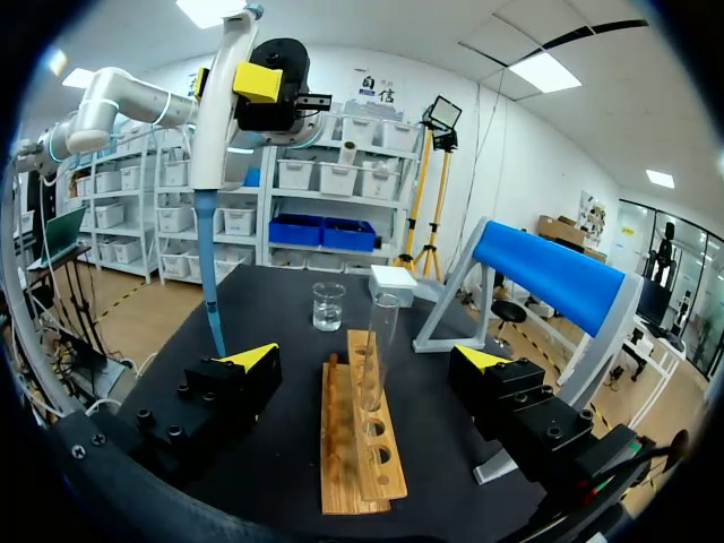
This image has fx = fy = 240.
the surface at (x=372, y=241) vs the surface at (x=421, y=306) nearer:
surface at (x=421, y=306)
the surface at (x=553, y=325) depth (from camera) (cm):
214
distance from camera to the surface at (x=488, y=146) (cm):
229
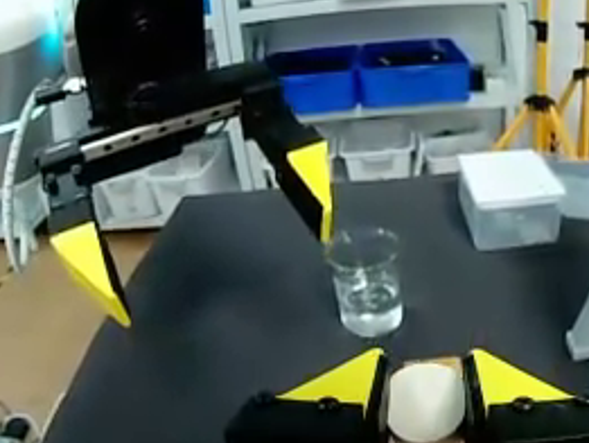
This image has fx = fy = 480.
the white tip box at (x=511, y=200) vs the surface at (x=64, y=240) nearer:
surface at (x=64, y=240)
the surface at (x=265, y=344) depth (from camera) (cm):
45
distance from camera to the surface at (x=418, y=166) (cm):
195
